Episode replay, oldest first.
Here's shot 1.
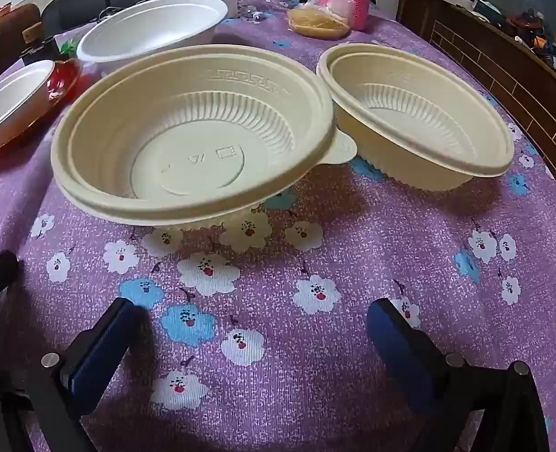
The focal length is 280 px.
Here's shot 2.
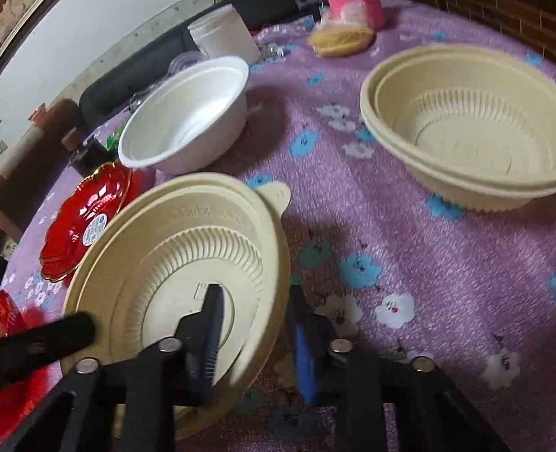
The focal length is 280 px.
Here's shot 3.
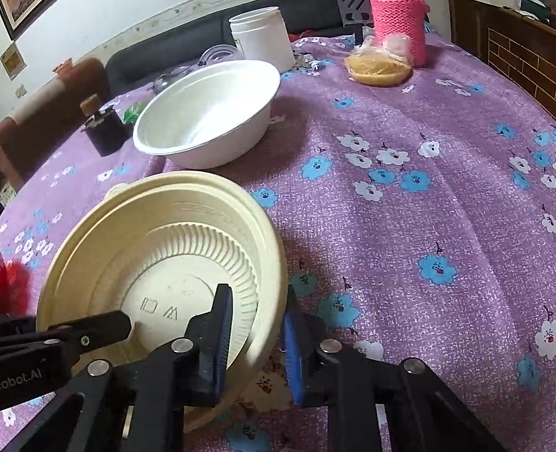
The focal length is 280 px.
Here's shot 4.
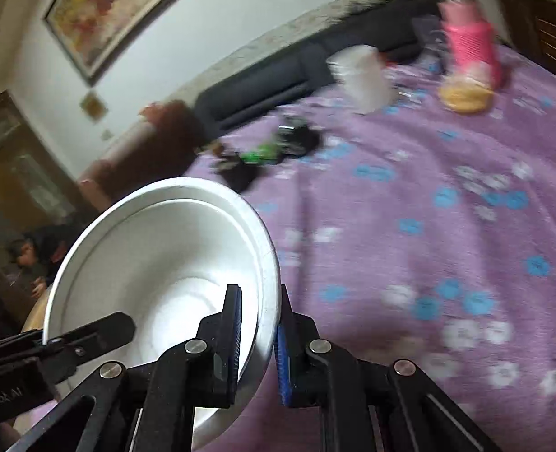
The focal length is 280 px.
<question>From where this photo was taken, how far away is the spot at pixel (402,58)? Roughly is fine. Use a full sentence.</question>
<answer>The z-distance from the camera to the spot at pixel (402,58) is 107 cm.</answer>
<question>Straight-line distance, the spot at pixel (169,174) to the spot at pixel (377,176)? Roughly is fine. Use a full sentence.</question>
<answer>From the spot at pixel (169,174) to the spot at pixel (377,176) it is 154 cm.</answer>
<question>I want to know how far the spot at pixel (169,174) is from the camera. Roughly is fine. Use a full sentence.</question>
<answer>The distance from the camera to the spot at pixel (169,174) is 161 cm.</answer>
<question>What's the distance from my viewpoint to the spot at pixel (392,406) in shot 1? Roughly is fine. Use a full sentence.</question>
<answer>From where the picture was taken, the spot at pixel (392,406) in shot 1 is about 9 cm away.</answer>
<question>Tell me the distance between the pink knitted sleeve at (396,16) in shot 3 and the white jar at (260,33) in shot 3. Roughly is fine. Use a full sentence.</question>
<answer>The distance of the pink knitted sleeve at (396,16) in shot 3 from the white jar at (260,33) in shot 3 is about 19 cm.</answer>
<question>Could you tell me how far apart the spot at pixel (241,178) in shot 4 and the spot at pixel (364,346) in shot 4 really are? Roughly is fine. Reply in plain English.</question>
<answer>Straight-line distance, the spot at pixel (241,178) in shot 4 to the spot at pixel (364,346) in shot 4: 34 cm.</answer>
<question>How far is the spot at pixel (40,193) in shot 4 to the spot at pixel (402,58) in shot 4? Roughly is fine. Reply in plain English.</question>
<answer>Straight-line distance, the spot at pixel (40,193) in shot 4 to the spot at pixel (402,58) in shot 4: 361 cm.</answer>
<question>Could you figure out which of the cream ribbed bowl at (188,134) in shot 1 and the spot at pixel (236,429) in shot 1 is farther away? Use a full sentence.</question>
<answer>Of the cream ribbed bowl at (188,134) in shot 1 and the spot at pixel (236,429) in shot 1, the more remote from the camera is the cream ribbed bowl at (188,134) in shot 1.</answer>
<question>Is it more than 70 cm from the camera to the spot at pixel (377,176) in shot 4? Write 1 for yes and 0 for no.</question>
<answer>0</answer>
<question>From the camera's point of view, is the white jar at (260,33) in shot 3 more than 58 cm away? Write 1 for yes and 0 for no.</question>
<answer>0</answer>
